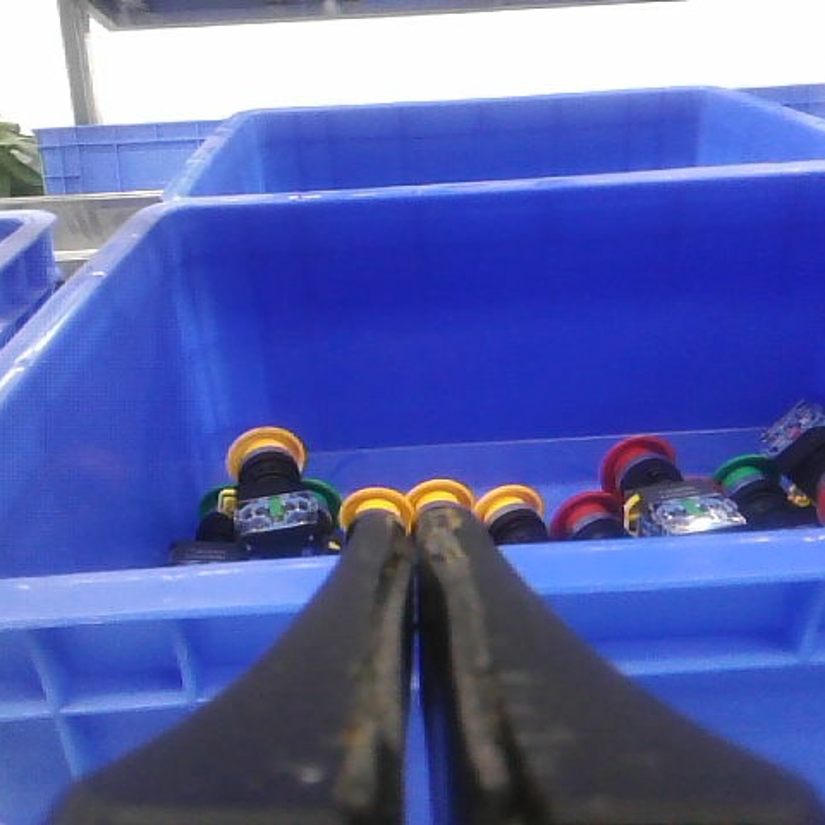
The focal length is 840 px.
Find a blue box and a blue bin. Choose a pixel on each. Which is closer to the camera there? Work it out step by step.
Blue box: pixel (394, 145), depth ≈ 75.7 cm
Blue bin: pixel (476, 334), depth ≈ 48.2 cm
Compare the depths: 48.2 < 75.7
Closer: blue bin
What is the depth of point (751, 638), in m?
0.186
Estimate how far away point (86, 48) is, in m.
1.844
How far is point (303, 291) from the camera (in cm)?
46.6
